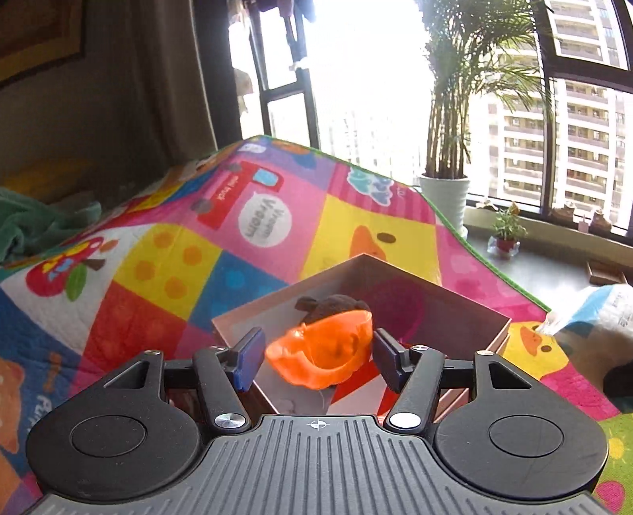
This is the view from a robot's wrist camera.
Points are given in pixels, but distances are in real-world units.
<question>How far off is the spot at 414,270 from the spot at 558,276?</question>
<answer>55.9 inches.</answer>
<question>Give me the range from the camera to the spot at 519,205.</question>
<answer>63.5 inches.</answer>
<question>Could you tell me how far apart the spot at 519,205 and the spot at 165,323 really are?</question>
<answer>80.4 inches.</answer>
